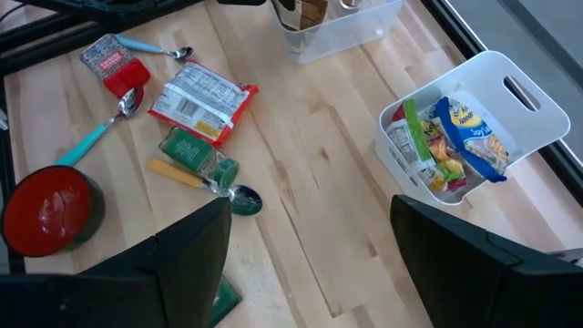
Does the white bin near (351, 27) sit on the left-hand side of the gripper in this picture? no
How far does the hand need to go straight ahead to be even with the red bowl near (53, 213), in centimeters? 24.5 centimeters
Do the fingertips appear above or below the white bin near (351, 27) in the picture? below
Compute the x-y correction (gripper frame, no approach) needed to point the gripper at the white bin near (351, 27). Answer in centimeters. 8.0 centimeters right, 8.8 centimeters up
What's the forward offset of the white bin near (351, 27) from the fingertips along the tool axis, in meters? 0.385 meters
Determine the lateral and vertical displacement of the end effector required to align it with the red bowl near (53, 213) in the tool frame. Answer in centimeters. 32.5 centimeters left, 14.7 centimeters down
